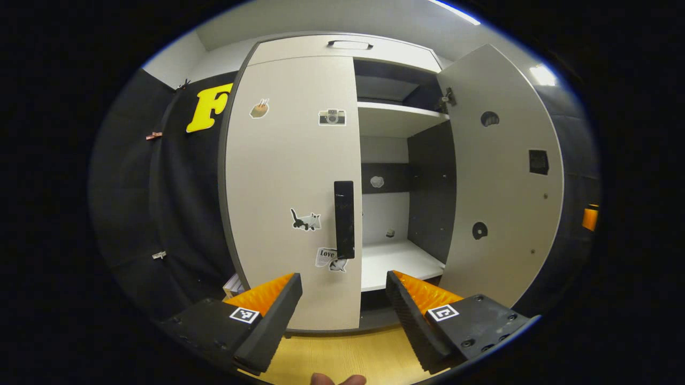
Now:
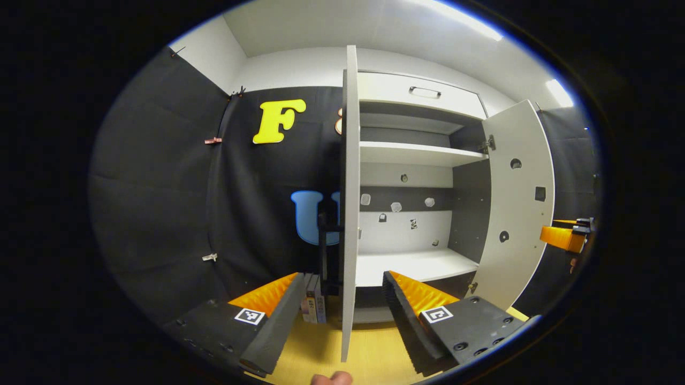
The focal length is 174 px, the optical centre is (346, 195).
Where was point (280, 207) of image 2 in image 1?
[210, 199]
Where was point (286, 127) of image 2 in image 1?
[217, 112]
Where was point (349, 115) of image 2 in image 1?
moved
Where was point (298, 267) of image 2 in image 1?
hidden
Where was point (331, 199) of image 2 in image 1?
hidden
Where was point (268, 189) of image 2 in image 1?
[200, 178]
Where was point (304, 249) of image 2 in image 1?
hidden
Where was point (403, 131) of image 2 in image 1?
hidden
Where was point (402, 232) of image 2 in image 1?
hidden
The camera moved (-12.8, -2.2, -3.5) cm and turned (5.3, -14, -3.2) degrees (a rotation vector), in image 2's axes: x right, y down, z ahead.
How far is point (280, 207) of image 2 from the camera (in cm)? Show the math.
In image 1: (210, 199)
Lens distortion: too large to triangulate
Estimated depth ~ 73.4 cm
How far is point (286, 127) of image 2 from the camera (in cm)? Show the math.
In image 1: (217, 112)
Lens distortion: too large to triangulate
Estimated depth ~ 71.3 cm
